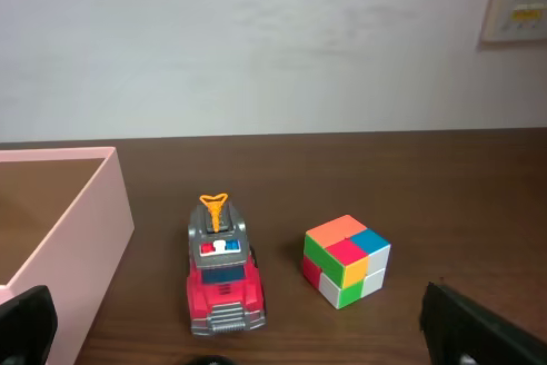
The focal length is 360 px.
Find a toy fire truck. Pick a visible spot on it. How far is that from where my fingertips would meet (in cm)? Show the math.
Where the fingertips would meet: at (228, 306), depth ≈ 9.5 cm
Toy fire truck: at (226, 298), depth ≈ 26.0 cm
Ahead = object depth - fingertip depth = 26.0 - 9.5 = 16.5 cm
Right of the fingertips ≈ -0.2 cm
Down from the fingertips ≈ 5.6 cm
Distance = √(ahead² + right² + down²) = √(16.5² + (-0.2)² + 5.6²) = 17.4 cm
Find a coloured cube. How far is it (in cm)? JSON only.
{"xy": [345, 262], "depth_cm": 27.7}
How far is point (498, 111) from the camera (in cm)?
57.9
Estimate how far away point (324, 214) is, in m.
0.41
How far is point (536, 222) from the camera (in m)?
0.38
